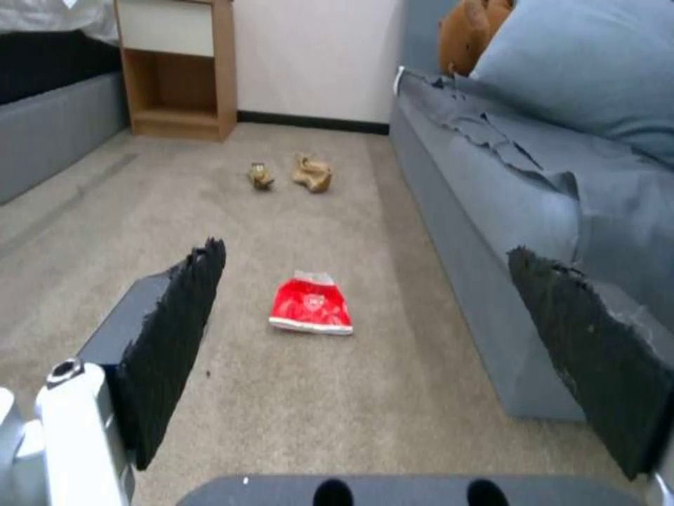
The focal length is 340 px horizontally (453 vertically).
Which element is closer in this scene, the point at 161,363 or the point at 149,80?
the point at 161,363

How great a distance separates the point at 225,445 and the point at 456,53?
125.2 cm

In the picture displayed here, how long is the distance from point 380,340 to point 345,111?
1.333 metres

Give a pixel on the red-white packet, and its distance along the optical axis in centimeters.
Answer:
(310,306), 71.6 centimeters

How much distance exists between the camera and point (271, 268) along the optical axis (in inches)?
33.93

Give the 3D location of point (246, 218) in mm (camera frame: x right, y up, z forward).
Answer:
(-277, 81, 1040)

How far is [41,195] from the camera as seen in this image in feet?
3.384

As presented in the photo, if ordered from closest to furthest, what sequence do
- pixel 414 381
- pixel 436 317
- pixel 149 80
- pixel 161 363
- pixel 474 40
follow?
pixel 161 363 → pixel 414 381 → pixel 436 317 → pixel 474 40 → pixel 149 80

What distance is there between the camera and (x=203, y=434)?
525mm

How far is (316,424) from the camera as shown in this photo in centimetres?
55.4

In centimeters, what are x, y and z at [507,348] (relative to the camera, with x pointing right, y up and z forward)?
(28.7, -12.0, 57.5)

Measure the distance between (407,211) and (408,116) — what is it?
0.941 feet

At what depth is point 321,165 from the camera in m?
1.241

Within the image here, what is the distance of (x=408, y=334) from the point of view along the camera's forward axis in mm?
733

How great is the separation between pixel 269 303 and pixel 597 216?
0.598 metres

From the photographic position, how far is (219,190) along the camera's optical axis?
1.163 meters

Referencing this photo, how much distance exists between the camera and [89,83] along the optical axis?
1.299 meters

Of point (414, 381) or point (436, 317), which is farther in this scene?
point (436, 317)
